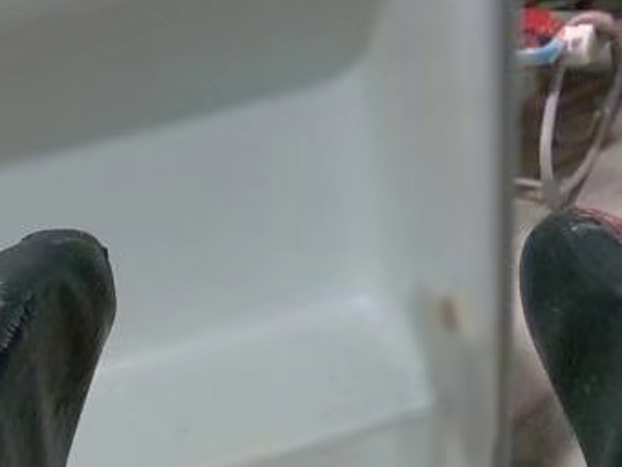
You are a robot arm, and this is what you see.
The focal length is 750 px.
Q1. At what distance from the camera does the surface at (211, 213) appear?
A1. 27.9 cm

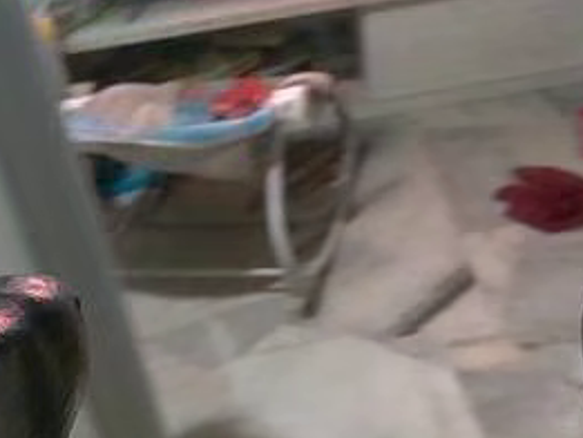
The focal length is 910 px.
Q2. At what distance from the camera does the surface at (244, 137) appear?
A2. 133.5 cm

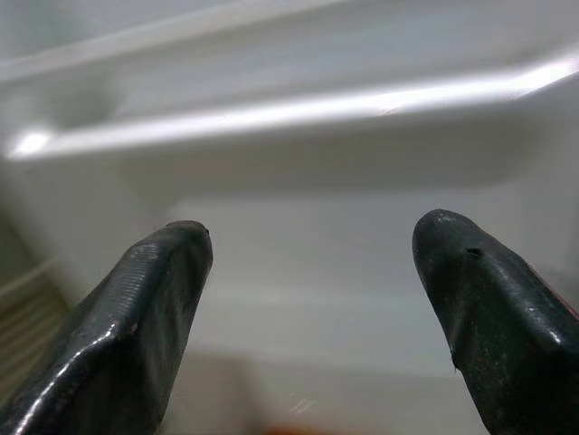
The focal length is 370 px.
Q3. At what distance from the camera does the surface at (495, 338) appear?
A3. 6.7 cm

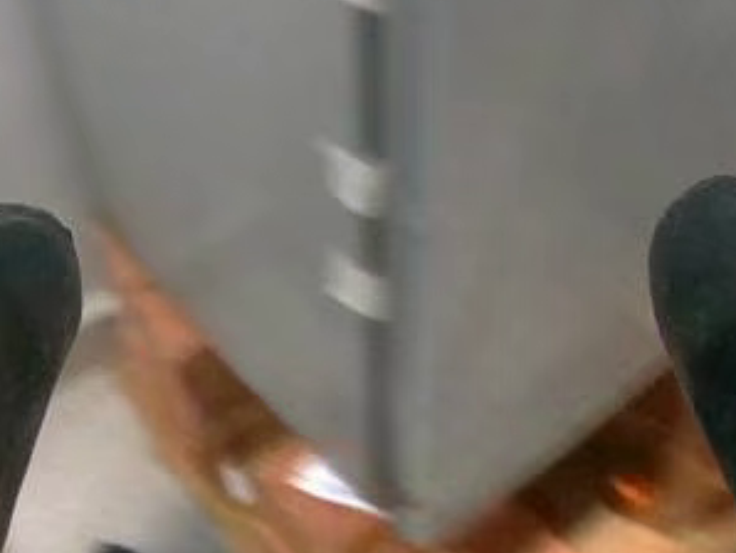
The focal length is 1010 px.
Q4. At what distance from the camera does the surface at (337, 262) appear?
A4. 57.7 cm

